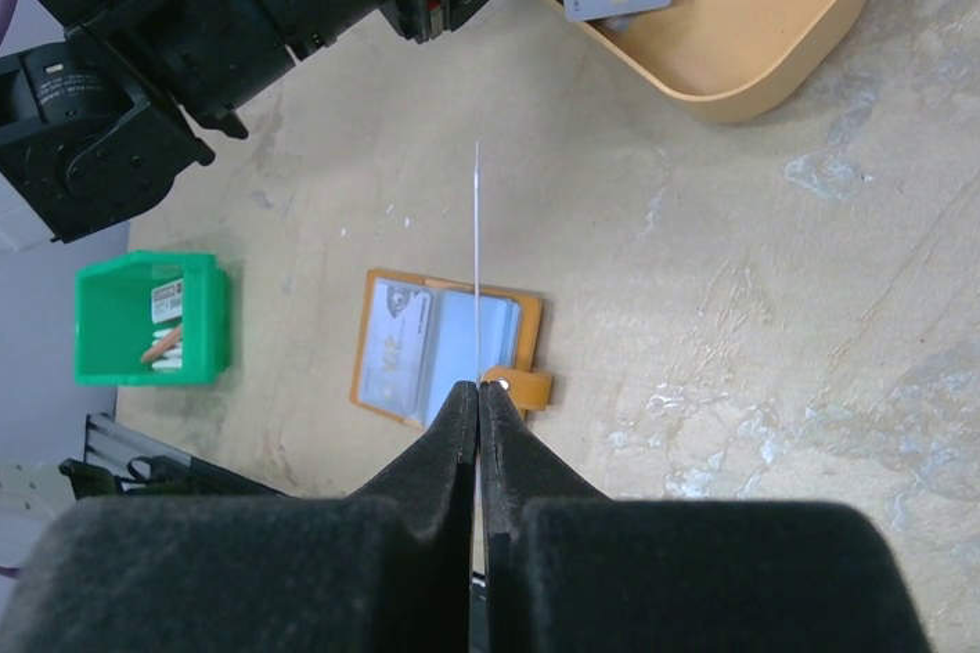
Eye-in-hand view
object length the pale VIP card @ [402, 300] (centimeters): 9.0
